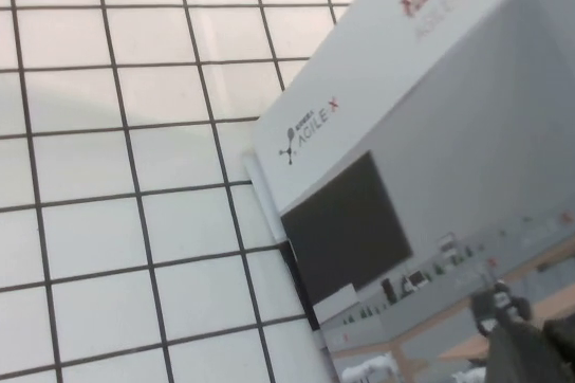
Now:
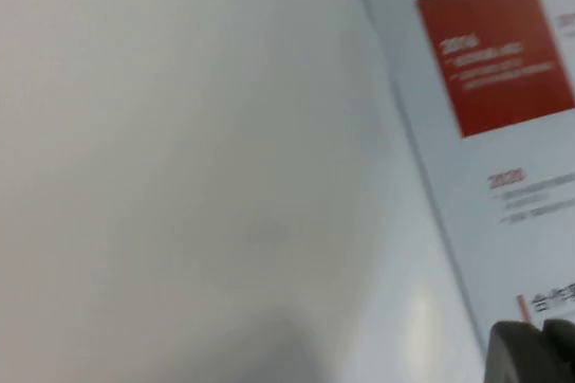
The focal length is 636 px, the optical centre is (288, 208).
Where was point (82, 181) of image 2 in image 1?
[84, 344]
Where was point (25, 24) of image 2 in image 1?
[50, 246]
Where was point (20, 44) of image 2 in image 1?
[46, 259]
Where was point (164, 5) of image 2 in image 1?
[140, 226]
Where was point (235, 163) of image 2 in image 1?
[189, 325]
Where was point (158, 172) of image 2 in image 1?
[135, 335]
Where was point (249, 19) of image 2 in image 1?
[197, 230]
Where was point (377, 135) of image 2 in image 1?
[290, 300]
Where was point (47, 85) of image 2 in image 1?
[62, 283]
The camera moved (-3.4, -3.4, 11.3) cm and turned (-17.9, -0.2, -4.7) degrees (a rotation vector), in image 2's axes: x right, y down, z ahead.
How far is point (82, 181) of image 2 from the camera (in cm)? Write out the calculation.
In image 1: (84, 344)
Lens distortion: small
Corrected for the turn = (84, 344) rotated by (17.9, 0.2, 4.7) degrees = (87, 126)
Shift in y = 126 - 181 = -55 px
Pixels from centre = 126 - 208 = -82 px
Depth = (focal length · move down - pixels from centre · move ahead) / shift = (636 · (-3.4) - (-82) · 11.3) / (-55) = (-2162.4 - (-926.6)) / (-55) = -1235.8 / (-55) = 22.5 cm
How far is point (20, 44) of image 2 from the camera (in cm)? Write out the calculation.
In image 1: (46, 259)
Lens distortion: small
Corrected for the turn = (46, 259) rotated by (17.9, 0.2, 4.7) degrees = (46, 37)
Shift in x = 46 - 20 = 26 px
Pixels from centre = 46 - 288 = -242 px
Depth = (focal length · move right - pixels from centre · move ahead) / shift = (636 · (-3.4) - (-242) · 11.3) / 26 = (-2162.4 - (-2734.6)) / 26 = 572.2 / 26 = 22.0 cm
